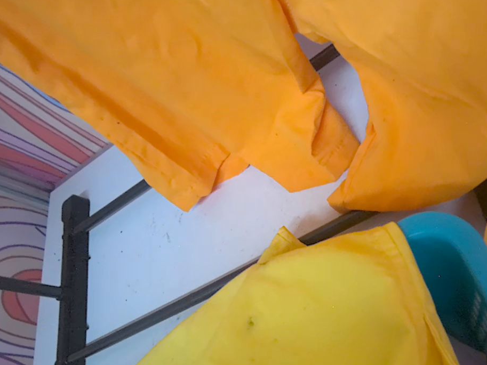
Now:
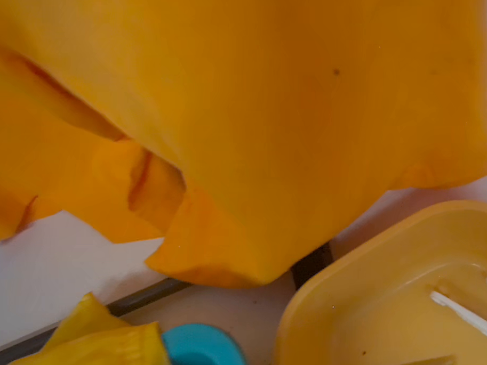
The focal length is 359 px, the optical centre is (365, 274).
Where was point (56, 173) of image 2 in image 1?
[251, 131]
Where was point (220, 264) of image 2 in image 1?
[410, 186]
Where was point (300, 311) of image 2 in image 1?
out of view
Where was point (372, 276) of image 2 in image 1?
out of view
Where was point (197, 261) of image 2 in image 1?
[385, 188]
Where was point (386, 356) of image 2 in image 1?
out of view
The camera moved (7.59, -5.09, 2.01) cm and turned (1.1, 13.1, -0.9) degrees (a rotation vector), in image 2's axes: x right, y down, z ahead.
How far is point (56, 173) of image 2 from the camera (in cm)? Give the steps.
Same point in image 1: (251, 131)
Lens distortion: small, but non-square pixels can throw off triangulation
Depth by eye ≈ 31.7 cm
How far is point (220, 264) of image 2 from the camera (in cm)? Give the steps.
Same point in image 1: (410, 186)
Lens distortion: small, but non-square pixels can throw off triangulation
Depth by eye ≈ 25.7 cm
